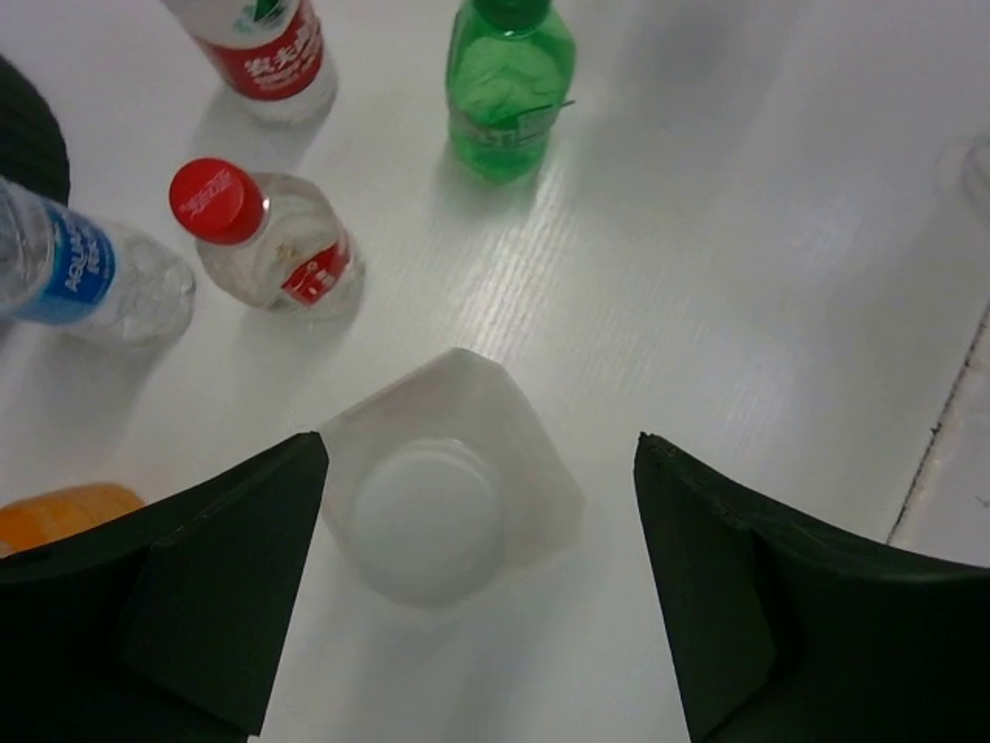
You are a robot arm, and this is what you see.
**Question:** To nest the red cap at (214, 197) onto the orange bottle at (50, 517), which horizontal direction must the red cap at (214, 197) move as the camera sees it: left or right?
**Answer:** left

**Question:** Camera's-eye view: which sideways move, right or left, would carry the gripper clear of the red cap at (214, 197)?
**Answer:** right

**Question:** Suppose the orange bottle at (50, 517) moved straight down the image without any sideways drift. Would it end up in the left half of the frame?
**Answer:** yes

